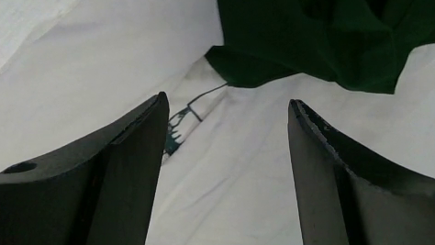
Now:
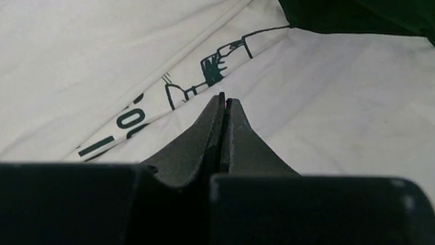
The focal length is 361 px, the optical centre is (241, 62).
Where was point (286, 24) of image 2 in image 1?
[224, 82]
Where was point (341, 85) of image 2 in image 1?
[286, 122]
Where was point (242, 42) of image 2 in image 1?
[189, 109]
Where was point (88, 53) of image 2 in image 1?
hidden
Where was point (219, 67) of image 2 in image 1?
[174, 136]
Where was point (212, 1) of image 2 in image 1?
[151, 85]
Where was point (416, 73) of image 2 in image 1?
[346, 94]
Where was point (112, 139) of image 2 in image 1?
hidden
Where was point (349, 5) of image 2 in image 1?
[274, 57]
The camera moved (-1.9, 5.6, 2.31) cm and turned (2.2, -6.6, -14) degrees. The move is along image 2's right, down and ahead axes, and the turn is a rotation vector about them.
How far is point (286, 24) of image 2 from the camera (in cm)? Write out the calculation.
Match in image 1: (224, 82)
Lens distortion: small
Corrected for the turn = (224, 82) rotated by (-2.2, 6.6, 14) degrees = (259, 96)
Parallax in y = 96 − 24 = 72 px
Pixels from centre = 96 − 62 = 34 px
Depth = (focal length × move down − pixels from centre × move ahead) / parallax = (361 × 5.6 − 34 × 2.31) / 72 = (2021.6 − 78.54) / 72 = 1943.06 / 72 = 27.0 cm
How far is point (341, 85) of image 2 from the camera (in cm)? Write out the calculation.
Match in image 1: (286, 122)
Lens distortion: small
Corrected for the turn = (286, 122) rotated by (-2.2, 6.6, 14) degrees = (311, 152)
Parallax in y = 152 − 85 = 67 px
Pixels from centre = 152 − 62 = 90 px
Depth = (focal length × move down − pixels from centre × move ahead) / parallax = (361 × 5.6 − 90 × 2.31) / 67 = (2021.6 − 207.9) / 67 = 1813.7 / 67 = 27.1 cm
